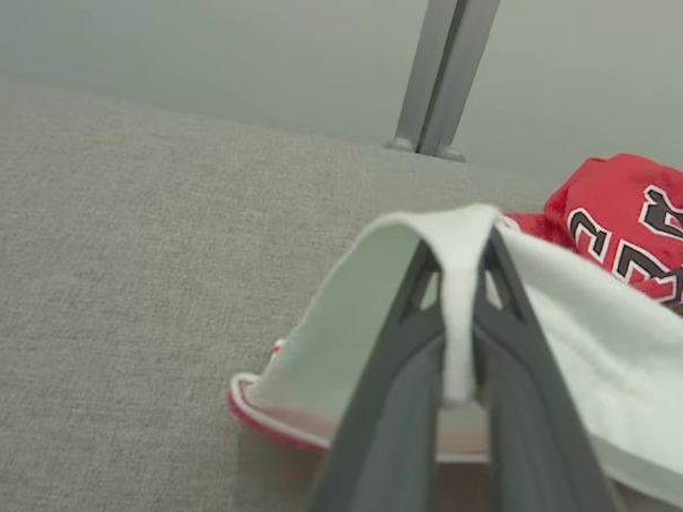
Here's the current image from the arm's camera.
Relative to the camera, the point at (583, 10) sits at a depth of 0.604 meters.
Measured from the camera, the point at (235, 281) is 0.265 meters away.
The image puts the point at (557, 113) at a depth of 0.688 meters.
